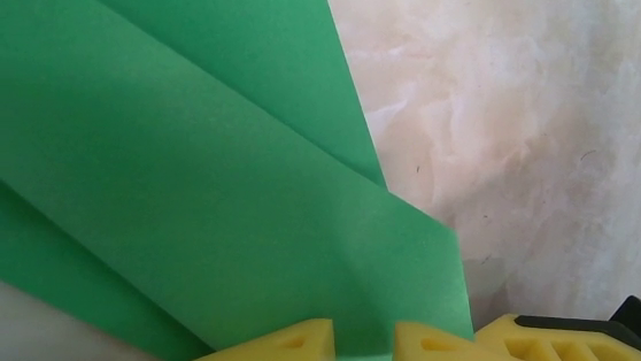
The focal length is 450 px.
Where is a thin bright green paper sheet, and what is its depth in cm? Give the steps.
Pixel: (248, 232)
Opposite edges: (133, 284), (259, 108)
Apparent size = sqrt((259 - 133)^2 + (284 - 108)^2) = 216 px
Real size ≈ 3.3 cm
Distance from the camera = focal length * real size / apparent size = 450 * 3.3 / 216 = 6.9 cm
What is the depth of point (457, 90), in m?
0.122
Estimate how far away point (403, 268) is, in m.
0.098
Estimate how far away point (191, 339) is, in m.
0.077
